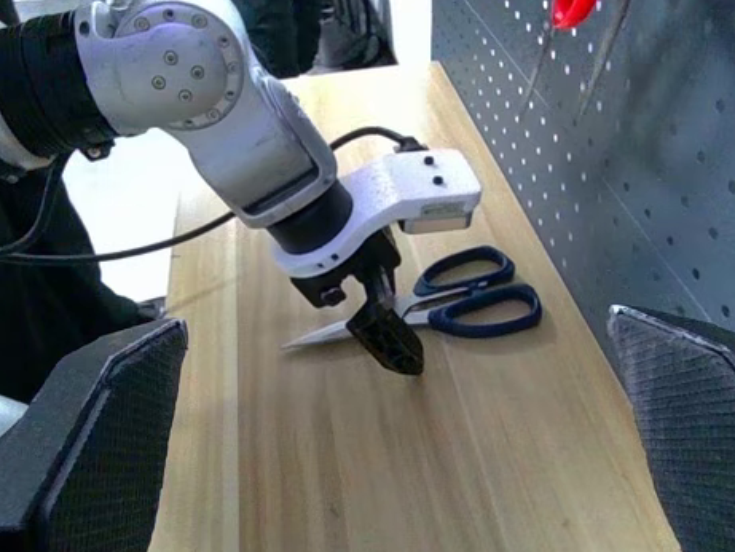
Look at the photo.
Estimate, in the real 3D scene, the distance from the spot at pixel (727, 520) to the spot at pixel (429, 240). Report lengths in mm. Answer in a sentence.

I get 435 mm.

How much distance separates the camera from the spot at pixel (727, 520), in mm? Answer in a sentence.

I'd estimate 75 mm.

For this image, determine the depth of the spot at pixel (364, 457). Report lengths in mm. Tell me briefly.

Depth: 362 mm.

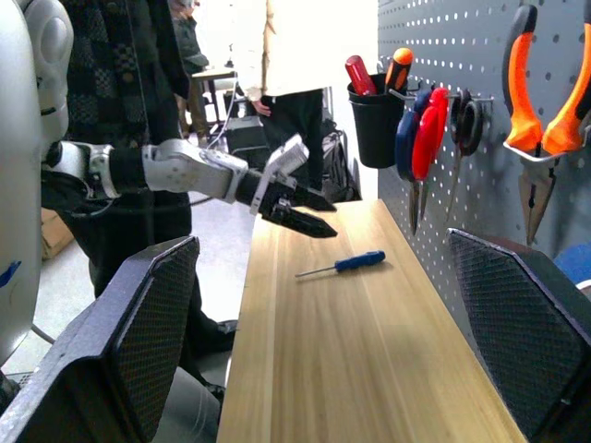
Estimate, in the real 3D scene, the distance from the spot at pixel (504, 215) to the spot at pixel (537, 313). Report lengths in mm. Answer in a sentence.

I get 290 mm.

How much distance separates the camera from the spot at pixel (501, 19), in mm? Answer in a sentence.

I'd estimate 289 mm.

For this image, determine the depth of the spot at pixel (456, 133). Report lengths in mm. Tell me briefly.

Depth: 334 mm.

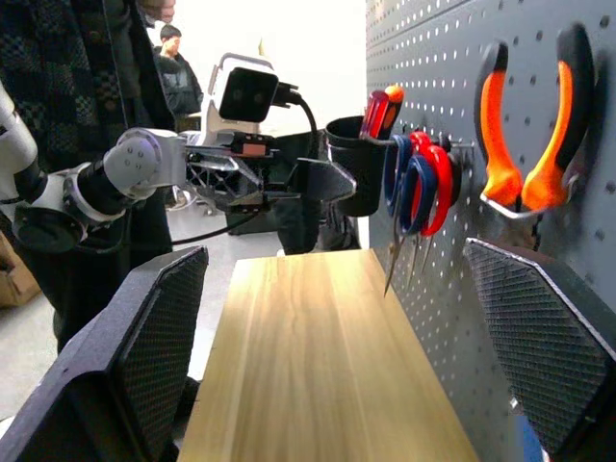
Estimate, in the real 3D scene, the distance from the spot at pixel (551, 252) to the spot at pixel (363, 304). Report lengths in mm. Answer in a sentence.

I get 417 mm.

How much distance separates the camera from the spot at pixel (335, 142), in mm? Answer in a sentence.

I'd estimate 463 mm.

For this image, determine the depth of the spot at pixel (363, 304). Report lengths in mm. Tell me briefly.

Depth: 623 mm.

